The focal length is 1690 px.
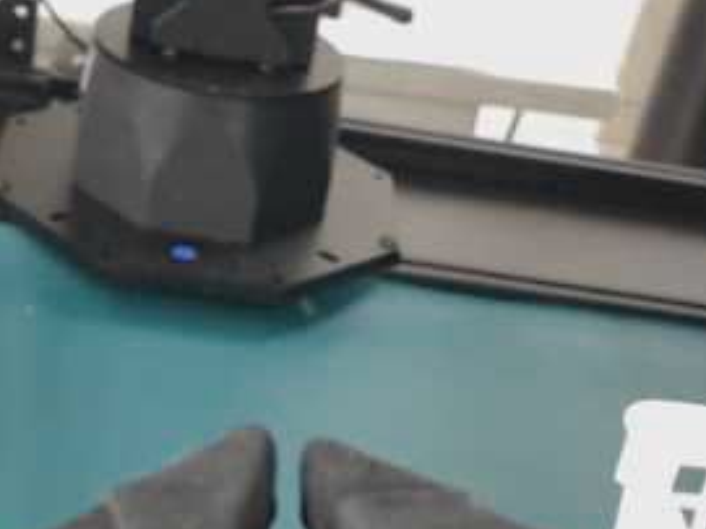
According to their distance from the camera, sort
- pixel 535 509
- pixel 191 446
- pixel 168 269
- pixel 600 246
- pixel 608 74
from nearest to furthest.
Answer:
pixel 535 509, pixel 191 446, pixel 168 269, pixel 600 246, pixel 608 74

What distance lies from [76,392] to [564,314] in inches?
10.56

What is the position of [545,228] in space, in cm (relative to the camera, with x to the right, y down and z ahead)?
(10.6, -2.0, 94.0)

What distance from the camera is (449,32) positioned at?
1.353 meters

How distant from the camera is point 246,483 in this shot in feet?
0.448

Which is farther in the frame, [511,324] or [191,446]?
[511,324]

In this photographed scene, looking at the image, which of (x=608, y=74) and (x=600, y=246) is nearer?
(x=600, y=246)

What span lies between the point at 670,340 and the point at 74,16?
0.559 m

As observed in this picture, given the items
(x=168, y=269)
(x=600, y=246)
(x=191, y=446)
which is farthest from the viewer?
(x=600, y=246)

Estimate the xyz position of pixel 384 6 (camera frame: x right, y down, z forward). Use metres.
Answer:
(0.024, -0.200, 1.341)

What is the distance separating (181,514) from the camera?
12.5 centimetres

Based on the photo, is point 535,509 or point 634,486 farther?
point 634,486

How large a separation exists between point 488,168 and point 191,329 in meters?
0.277

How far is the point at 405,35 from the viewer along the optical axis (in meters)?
1.328

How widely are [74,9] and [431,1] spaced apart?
317 mm

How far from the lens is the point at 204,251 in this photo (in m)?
0.788

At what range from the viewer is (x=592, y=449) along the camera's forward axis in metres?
0.739

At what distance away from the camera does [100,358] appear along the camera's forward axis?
2.389ft

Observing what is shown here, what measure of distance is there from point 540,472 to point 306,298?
0.510ft

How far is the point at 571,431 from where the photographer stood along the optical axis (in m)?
0.749

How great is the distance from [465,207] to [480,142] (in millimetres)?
62

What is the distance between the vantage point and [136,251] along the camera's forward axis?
2.545 feet

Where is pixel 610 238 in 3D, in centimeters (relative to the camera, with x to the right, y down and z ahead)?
(14.1, -1.4, 94.2)
